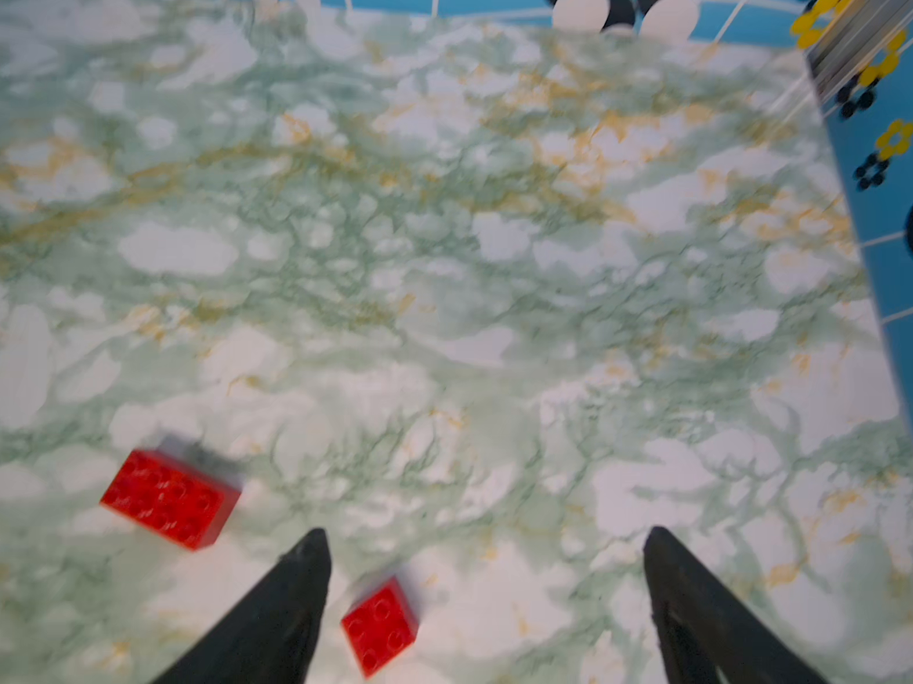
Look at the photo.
If the image were rotated by four quarter turns, would the small brick at pixel 159,491 sit on the left or right?
left
Told to pick the object farther left in the photo, which should the robot choose: the smaller red brick at pixel 380,624 or the small brick at pixel 159,491?
the small brick
